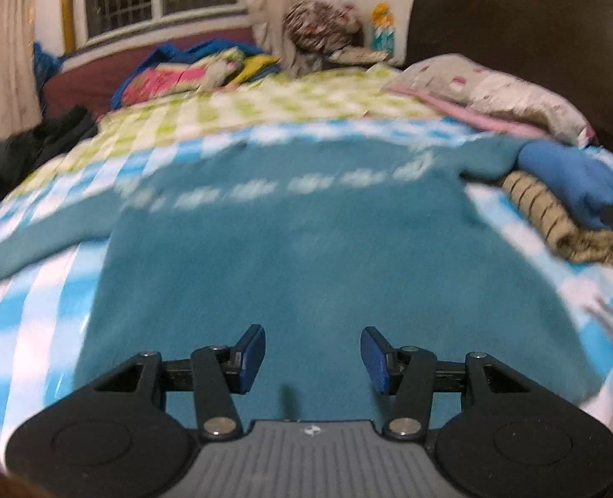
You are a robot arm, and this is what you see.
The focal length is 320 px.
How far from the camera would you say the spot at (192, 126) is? 694 millimetres
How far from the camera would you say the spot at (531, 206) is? 329 millimetres
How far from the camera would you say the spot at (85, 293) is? 253 millimetres
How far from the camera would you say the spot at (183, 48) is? 1682 millimetres
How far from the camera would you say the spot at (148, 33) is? 1611 millimetres
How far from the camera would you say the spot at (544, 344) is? 193 millimetres
